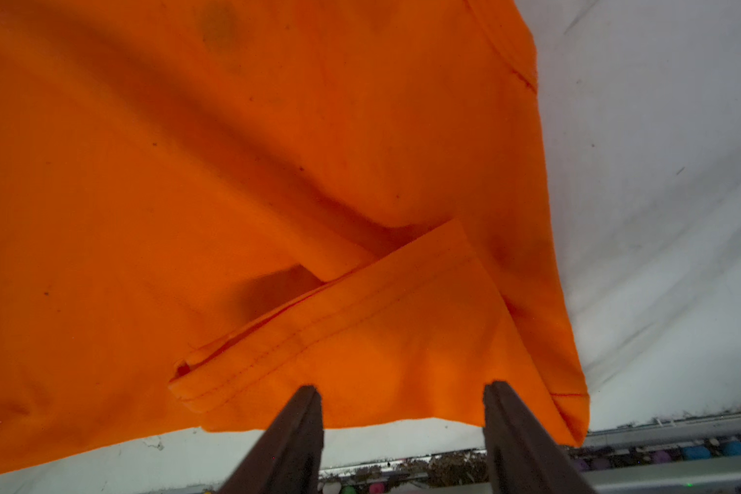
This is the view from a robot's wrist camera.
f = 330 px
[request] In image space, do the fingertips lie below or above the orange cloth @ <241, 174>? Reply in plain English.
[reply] In the photo, the fingertips are below the orange cloth @ <241, 174>.
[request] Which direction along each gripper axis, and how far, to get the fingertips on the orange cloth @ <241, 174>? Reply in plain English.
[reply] The TCP reaches the orange cloth @ <241, 174> after a tool-frame translation of 7.5 cm to the left, 3.5 cm up and 8.2 cm forward.
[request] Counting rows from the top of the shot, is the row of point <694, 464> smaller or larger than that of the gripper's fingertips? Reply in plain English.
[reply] The row number is larger for point <694, 464>.
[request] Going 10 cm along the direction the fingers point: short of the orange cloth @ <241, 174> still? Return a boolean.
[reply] false
